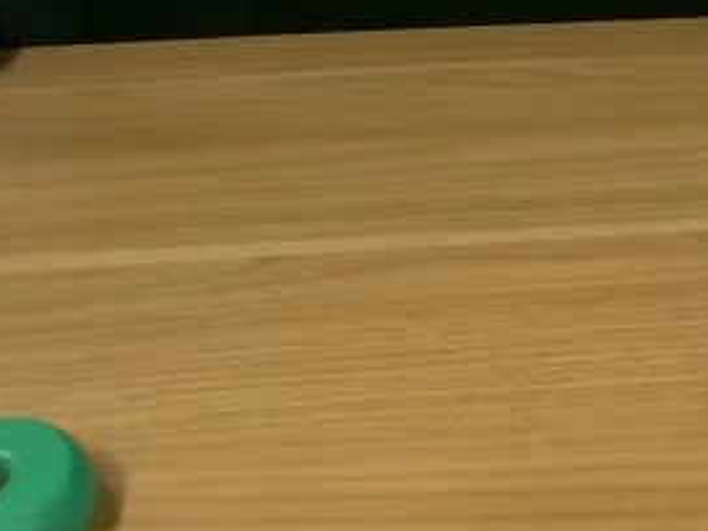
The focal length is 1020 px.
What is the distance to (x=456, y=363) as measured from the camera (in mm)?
352

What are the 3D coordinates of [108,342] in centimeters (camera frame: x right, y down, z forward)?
(-8.9, 2.8, 37.6)

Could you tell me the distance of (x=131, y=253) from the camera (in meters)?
0.425

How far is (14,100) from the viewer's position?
55.6cm

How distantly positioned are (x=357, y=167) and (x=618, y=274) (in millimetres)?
138

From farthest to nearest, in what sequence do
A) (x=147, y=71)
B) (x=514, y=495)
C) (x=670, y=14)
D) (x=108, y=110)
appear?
1. (x=670, y=14)
2. (x=147, y=71)
3. (x=108, y=110)
4. (x=514, y=495)

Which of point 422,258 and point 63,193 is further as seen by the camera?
point 63,193

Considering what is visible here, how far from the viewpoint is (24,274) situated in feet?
1.367

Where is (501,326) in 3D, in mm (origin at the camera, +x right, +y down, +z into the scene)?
(54, 23, 368)

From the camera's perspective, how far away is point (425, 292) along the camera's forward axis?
1.274 ft

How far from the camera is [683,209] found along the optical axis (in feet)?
1.398

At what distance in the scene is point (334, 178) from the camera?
465 millimetres

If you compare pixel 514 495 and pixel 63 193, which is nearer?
pixel 514 495

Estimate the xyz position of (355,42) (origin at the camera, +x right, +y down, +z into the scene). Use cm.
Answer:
(0.2, -12.9, 59.5)

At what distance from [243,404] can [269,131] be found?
200 millimetres

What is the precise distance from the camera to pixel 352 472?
1.024 ft

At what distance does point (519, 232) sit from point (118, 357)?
0.167 meters

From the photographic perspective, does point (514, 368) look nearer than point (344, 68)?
Yes

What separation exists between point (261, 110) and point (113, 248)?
134mm

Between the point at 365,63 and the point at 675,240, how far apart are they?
231mm

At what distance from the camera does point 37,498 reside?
0.285 metres

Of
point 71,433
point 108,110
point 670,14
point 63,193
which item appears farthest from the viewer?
point 670,14

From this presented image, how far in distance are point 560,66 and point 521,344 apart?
0.247 metres
